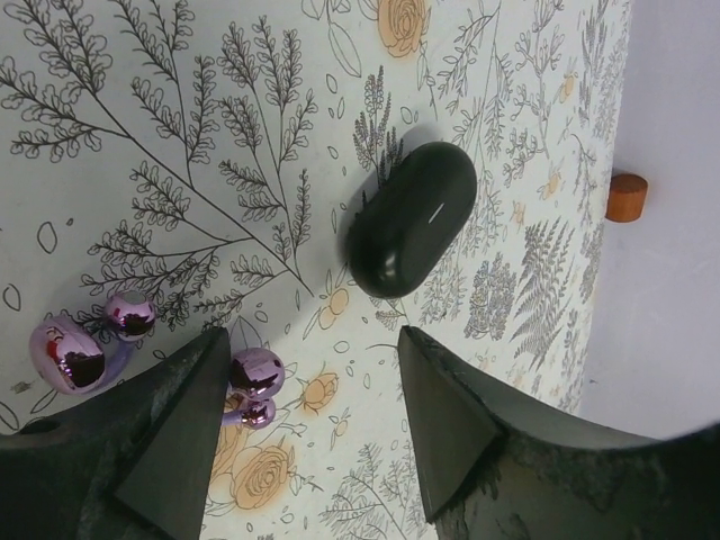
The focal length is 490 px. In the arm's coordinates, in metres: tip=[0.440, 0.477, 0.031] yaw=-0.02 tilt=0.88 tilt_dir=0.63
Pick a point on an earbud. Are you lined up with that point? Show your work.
Earbud: pixel (73, 368)
Going straight down, the gripper lands at: (268, 312)
Error right in the image ~ -0.066 m
Error up in the image ~ 0.016 m (as if seen from straight overhead; perspective puts the point's pixel below the landing spot)
Image right, in the arm's axes = (cos(yaw), sin(yaw)) = (cos(-0.02), sin(-0.02)) = (1.000, -0.020)
Image up, in the arm's axes = (-sin(yaw), cos(yaw)) = (0.020, 1.000)
Move = error right * image right + error up * image up = -0.066 * (1.000, -0.020) + 0.016 * (0.020, 1.000) = (-0.066, 0.017) m
Goal = tip + move = (0.440, 0.477) + (-0.066, 0.017) = (0.374, 0.494) m
Distance to move = sqrt((-0.066)**2 + 0.017**2) = 0.068 m
Lined up (within 0.02 m)? 0.068 >= 0.02, so no
